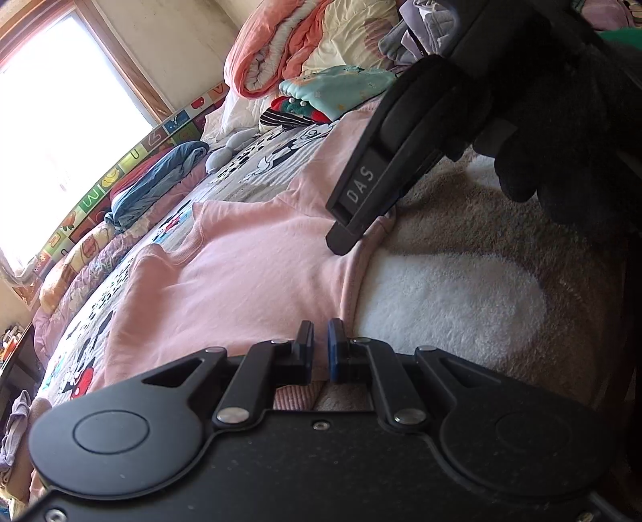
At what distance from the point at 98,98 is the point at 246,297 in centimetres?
205.0

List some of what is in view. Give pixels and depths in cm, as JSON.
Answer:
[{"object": "pink sweatshirt", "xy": [240, 257], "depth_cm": 26.5}]

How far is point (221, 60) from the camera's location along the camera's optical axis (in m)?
1.569

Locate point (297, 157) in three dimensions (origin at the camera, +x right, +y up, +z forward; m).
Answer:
(-0.039, 0.159, 0.450)

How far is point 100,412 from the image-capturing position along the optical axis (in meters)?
0.050

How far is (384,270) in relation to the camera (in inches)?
6.22

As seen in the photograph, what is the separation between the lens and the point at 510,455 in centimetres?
4.1

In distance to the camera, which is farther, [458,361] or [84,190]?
[84,190]

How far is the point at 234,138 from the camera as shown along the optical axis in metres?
1.070

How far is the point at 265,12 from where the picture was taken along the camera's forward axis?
74.2 centimetres

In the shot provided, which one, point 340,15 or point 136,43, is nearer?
point 340,15

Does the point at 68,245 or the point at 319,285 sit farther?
the point at 68,245

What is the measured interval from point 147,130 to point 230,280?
185.7 cm

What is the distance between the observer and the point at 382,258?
0.166 m

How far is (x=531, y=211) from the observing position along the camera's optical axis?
12.7cm

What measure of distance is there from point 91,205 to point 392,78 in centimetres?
166.5

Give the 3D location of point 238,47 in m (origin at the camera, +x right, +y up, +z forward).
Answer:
(-0.305, 0.761, 0.848)

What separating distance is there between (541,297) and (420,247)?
7.1 centimetres
